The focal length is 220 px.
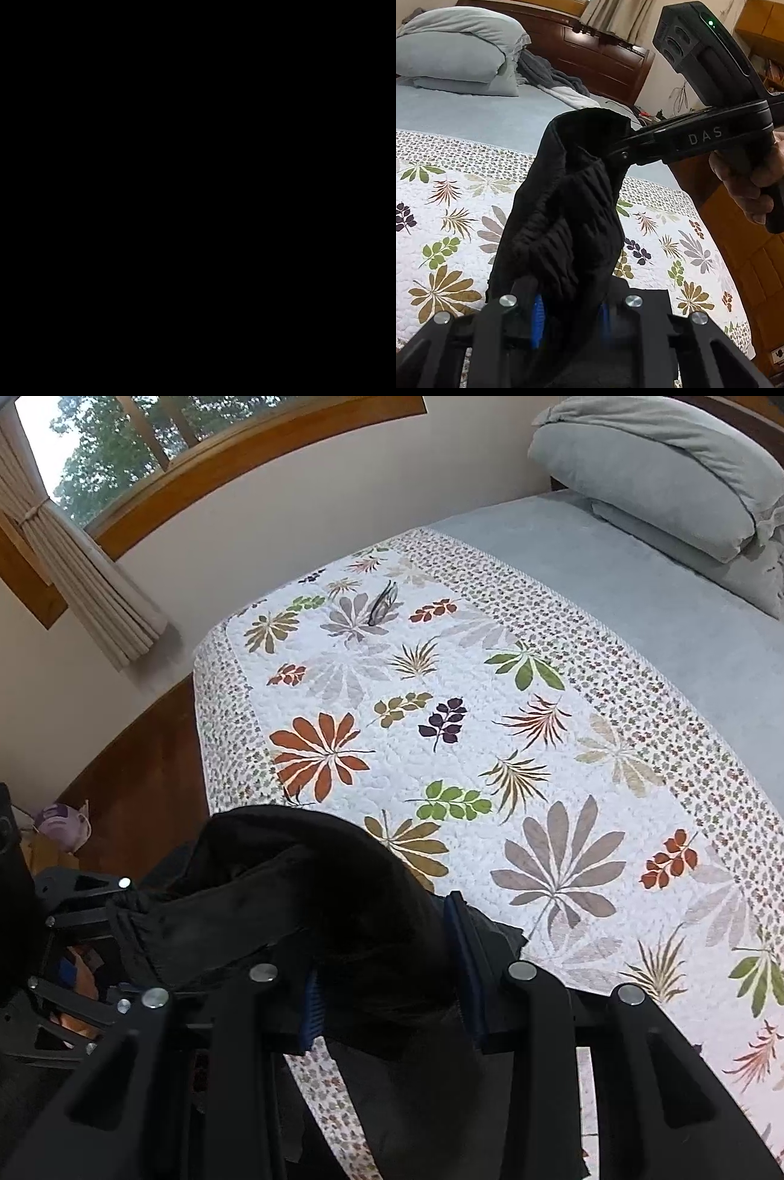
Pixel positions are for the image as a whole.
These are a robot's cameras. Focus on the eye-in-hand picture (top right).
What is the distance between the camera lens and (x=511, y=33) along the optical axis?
0.862 metres

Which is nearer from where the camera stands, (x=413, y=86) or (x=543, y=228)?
(x=543, y=228)

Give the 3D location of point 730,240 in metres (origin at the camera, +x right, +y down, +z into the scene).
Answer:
(1.191, 0.365, 1.534)

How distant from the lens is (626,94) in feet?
6.096

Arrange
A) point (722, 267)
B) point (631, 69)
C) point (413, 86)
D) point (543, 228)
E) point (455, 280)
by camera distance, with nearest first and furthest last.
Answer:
point (543, 228)
point (455, 280)
point (722, 267)
point (413, 86)
point (631, 69)

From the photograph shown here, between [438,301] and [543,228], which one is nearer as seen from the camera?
[543,228]

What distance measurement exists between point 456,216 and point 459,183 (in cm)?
12.3

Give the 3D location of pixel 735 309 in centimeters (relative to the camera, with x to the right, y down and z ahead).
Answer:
(50.9, 37.8, 54.8)

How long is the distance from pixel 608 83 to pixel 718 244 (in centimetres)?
170.1

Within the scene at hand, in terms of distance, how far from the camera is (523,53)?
1205 millimetres

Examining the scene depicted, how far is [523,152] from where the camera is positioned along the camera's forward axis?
2.447 ft

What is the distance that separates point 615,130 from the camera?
15.2 cm

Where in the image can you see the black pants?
[569,208]

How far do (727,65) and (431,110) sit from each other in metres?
1.008

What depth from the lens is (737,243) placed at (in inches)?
57.59

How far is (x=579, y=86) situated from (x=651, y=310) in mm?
1523

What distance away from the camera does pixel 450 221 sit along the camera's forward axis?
0.432 metres

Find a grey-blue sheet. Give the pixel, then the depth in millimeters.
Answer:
[455, 112], 769 millimeters

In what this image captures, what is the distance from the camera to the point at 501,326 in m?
0.061
